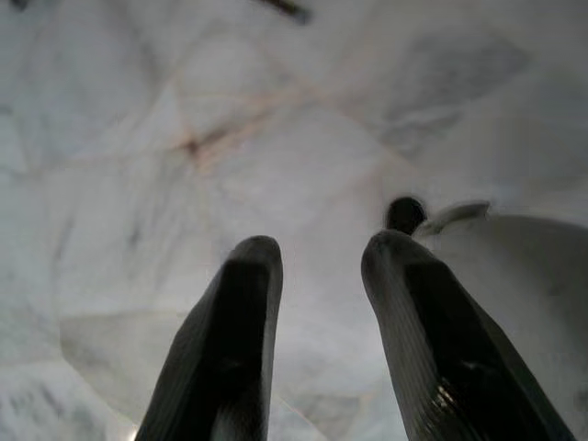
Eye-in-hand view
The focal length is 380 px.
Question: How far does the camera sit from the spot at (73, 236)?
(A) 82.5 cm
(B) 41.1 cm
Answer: (A)

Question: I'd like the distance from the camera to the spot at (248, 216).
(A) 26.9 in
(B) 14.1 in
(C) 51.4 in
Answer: (A)

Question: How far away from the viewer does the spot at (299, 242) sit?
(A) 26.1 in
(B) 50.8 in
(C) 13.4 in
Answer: (A)

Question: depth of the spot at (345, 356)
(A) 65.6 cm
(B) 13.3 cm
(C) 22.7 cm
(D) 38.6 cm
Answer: (A)

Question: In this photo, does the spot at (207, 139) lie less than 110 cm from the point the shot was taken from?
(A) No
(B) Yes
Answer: (B)

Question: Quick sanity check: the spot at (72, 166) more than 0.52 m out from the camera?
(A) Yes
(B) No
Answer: (A)

